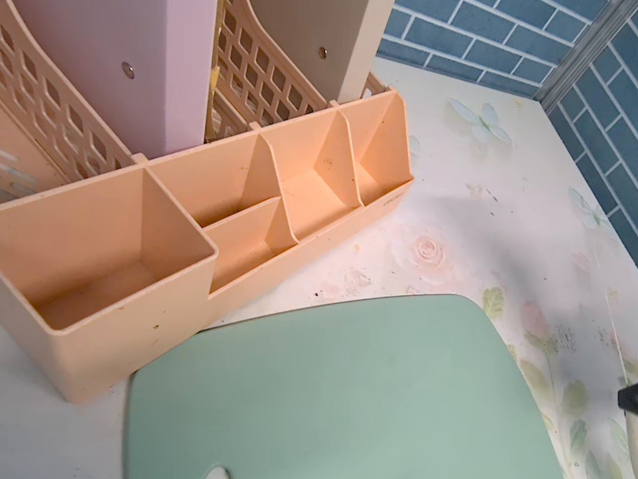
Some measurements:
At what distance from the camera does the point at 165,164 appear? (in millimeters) 279 millimeters
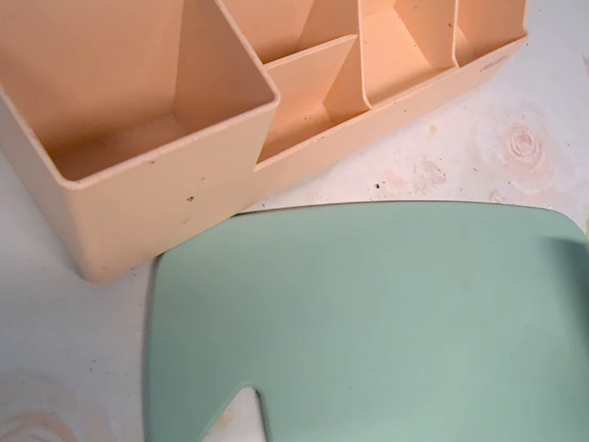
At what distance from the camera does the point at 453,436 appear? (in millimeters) 251 millimeters
